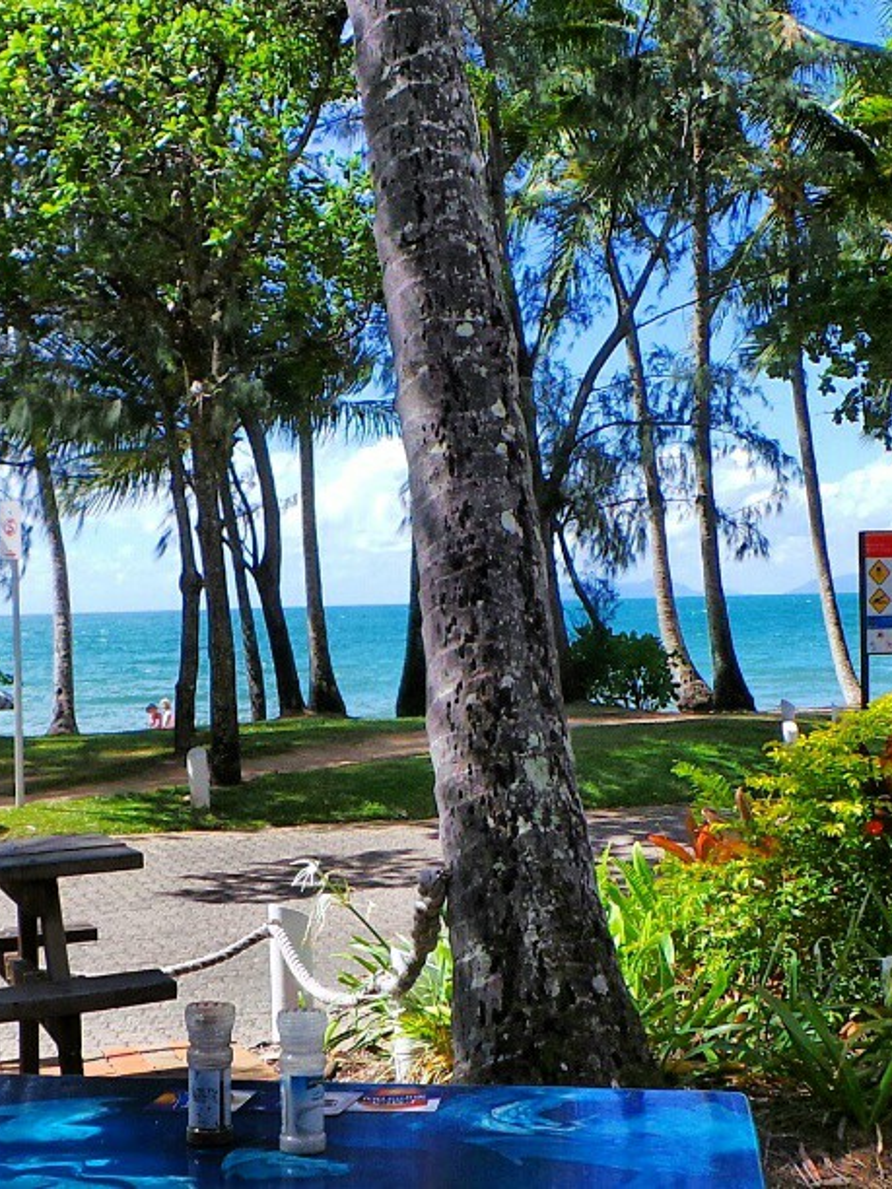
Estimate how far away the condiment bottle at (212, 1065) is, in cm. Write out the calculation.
Opposite edges: (209, 1001), (209, 1146)
True size ~ 26.0 cm
Size in pixels = 1146 - 1001 = 145 px
Focal length ~ 1520 px
Depth = focal length * true size / size in pixels = 1520 * 26.0 / 145 = 272.6 cm
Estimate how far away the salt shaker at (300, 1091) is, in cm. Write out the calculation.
Opposite edges: (301, 1010), (303, 1155)
True size ~ 25.8 cm
Size in pixels = sqrt((303 - 301)**2 + (1155 - 1010)**2) = 145 px
Depth = focal length * true size / size in pixels = 1520 * 25.8 / 145 = 270.5 cm
